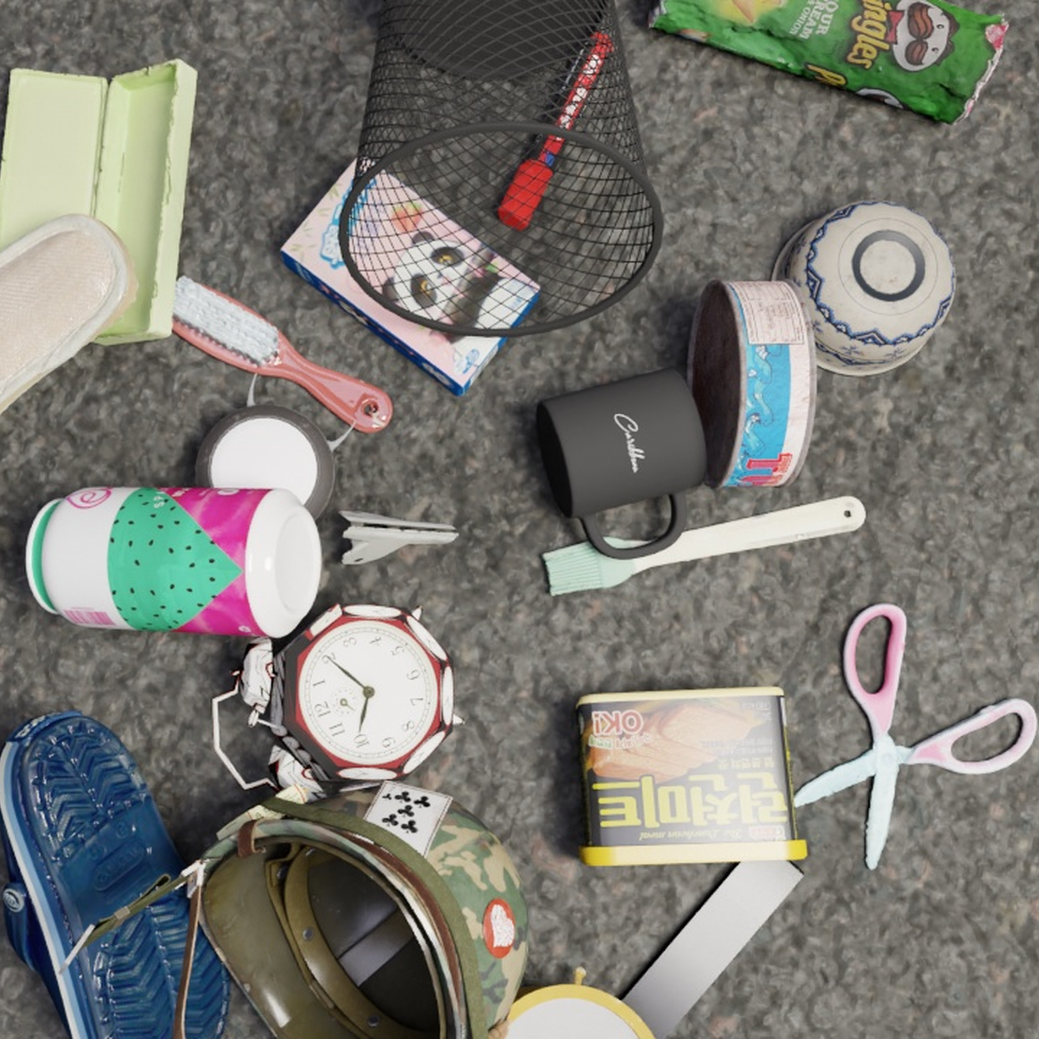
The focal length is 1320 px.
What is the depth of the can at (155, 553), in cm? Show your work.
Edges: (23, 554), (323, 564)
Physical size across the line of sight ~ 18.3 cm
Size in the image = sqrt((323 - 23)**2 + (564 - 554)**2) = 300 px
Depth = focal length * physical size / size in the image = 1320 * 18.3 / 300 = 80.5 cm
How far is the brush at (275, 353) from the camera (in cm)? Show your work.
Edges: (174, 301), (392, 414)
Physical size across the line of sight ~ 16.2 cm
Size in the image = sqrt((392 - 174)**2 + (414 - 301)**2) = 246 px
Depth = focal length * physical size / size in the image = 1320 * 16.2 / 246 = 86.9 cm
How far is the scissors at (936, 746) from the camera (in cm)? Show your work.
Edges: (998, 702), (876, 868)
Physical size across the line of sight ~ 13.3 cm
Size in the image = sqrt((998 - 876)**2 + (868 - 702)**2) = 206 px
Depth = focal length * physical size / size in the image = 1320 * 13.3 / 206 = 85.2 cm
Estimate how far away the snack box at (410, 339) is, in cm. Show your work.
Edges: (310, 210), (492, 359)
Physical size across the line of sight ~ 15.6 cm
Size in the image = sqrt((492 - 310)**2 + (359 - 210)**2) = 235 px
Depth = focal length * physical size / size in the image = 1320 * 15.6 / 235 = 87.6 cm
